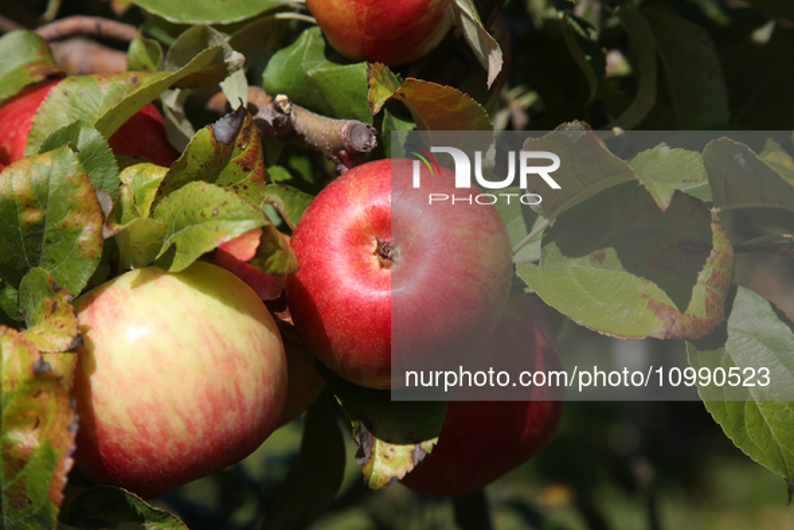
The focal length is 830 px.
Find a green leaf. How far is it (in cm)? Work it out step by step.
Pixel: (122, 94)
Edges: (31, 124), (241, 57)
Size in the image = sqrt((241 - 31)^2 + (124 - 57)^2) = 220 px
Actual size ≈ 8.2 cm
Depth = focal length * actual size / size in the image = 830 * 8.2 / 220 = 30.9 cm
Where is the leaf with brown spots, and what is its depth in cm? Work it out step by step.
Pixel: (636, 265)
Edges: (520, 265), (730, 273)
Size in the image = sqrt((730 - 520)^2 + (273 - 265)^2) = 210 px
Actual size ≈ 7.2 cm
Depth = focal length * actual size / size in the image = 830 * 7.2 / 210 = 28.5 cm
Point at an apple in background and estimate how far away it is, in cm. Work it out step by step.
Pixel: (175, 377)
Edges: (113, 484), (231, 275)
Size in the image = sqrt((231 - 113)^2 + (484 - 275)^2) = 240 px
Actual size ≈ 7.3 cm
Depth = focal length * actual size / size in the image = 830 * 7.3 / 240 = 25.2 cm
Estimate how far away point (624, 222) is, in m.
0.292
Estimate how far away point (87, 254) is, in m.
0.257
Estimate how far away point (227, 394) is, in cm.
25.5
